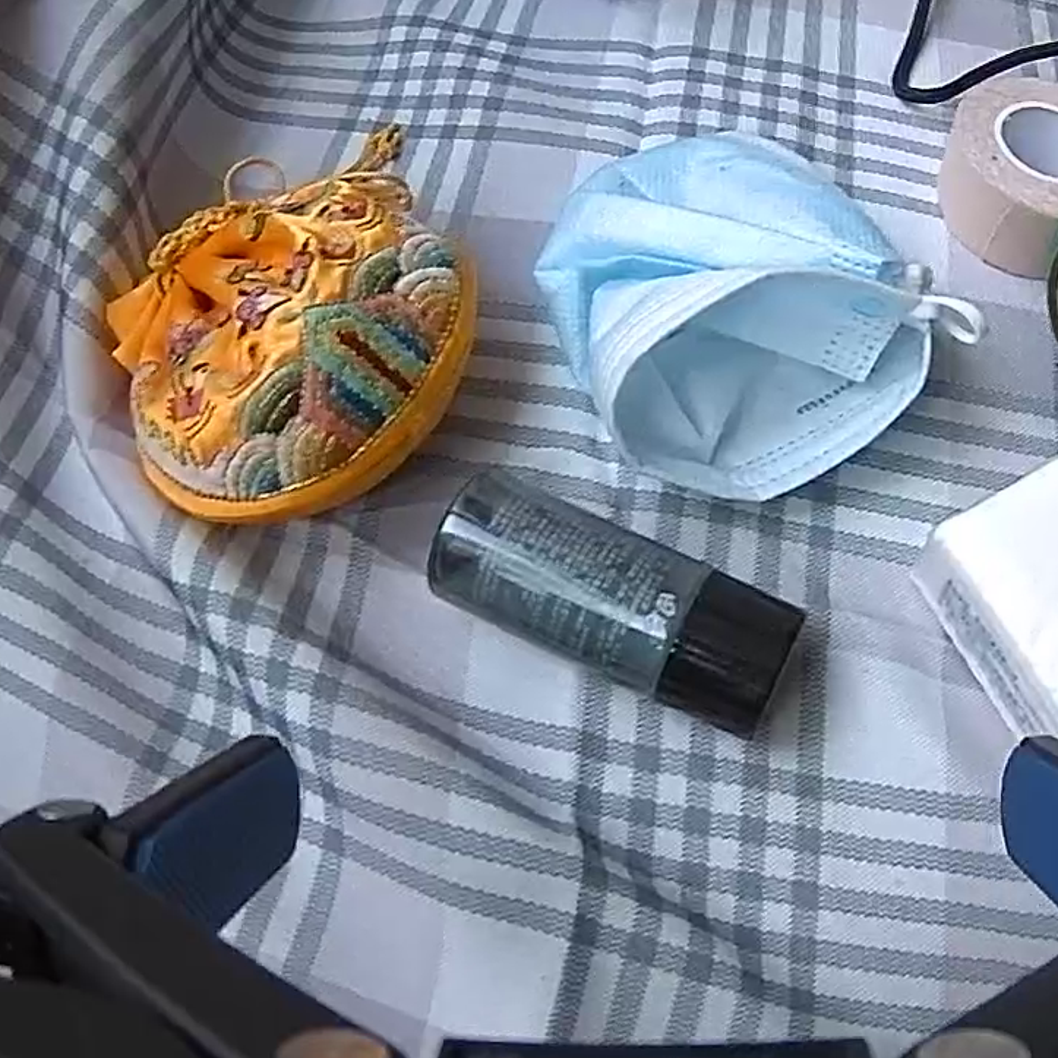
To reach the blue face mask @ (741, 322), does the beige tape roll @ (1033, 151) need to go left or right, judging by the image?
left
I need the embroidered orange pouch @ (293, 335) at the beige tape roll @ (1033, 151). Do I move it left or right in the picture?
right
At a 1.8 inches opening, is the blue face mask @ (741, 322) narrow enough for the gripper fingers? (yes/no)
no
